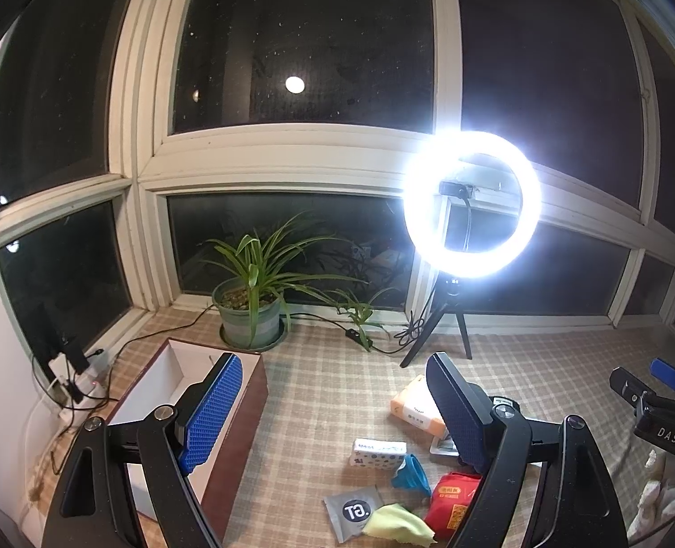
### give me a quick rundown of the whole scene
Two black gripper arms with blue pads reach over a checked cloth by some windows, and it's dark outside. There's an open box on the left, a group of small packets and boxes near the right gripper, and a leafy potted plant at the back. A lit ring light on a tripod stands by the window.

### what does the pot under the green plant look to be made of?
Probably plastic

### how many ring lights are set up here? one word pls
One

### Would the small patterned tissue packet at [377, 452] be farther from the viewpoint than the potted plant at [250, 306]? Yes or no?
No

